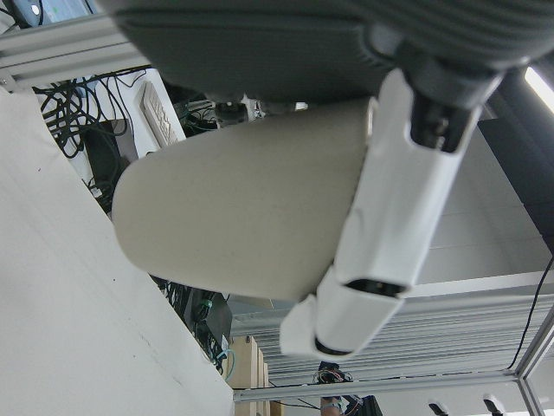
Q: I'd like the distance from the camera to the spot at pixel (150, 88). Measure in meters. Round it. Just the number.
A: 1.05
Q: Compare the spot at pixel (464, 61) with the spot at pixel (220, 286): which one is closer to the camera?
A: spot at pixel (464, 61)
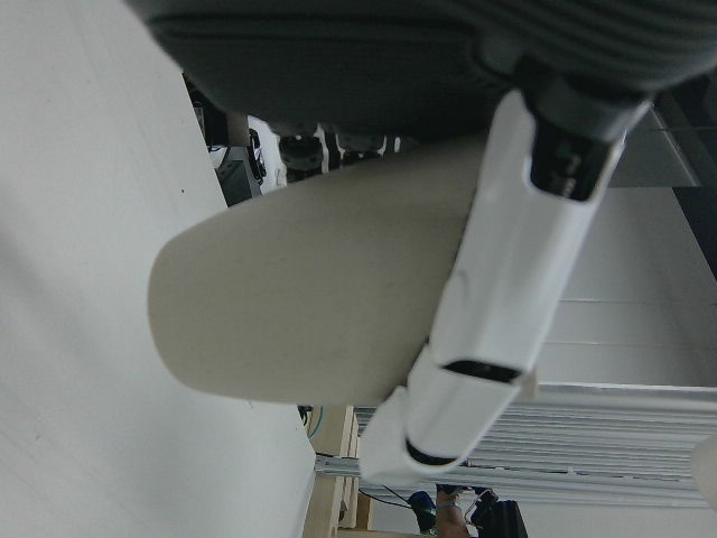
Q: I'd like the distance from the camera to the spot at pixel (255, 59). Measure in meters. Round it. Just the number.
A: 0.09
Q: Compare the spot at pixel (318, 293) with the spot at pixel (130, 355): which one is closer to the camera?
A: spot at pixel (318, 293)
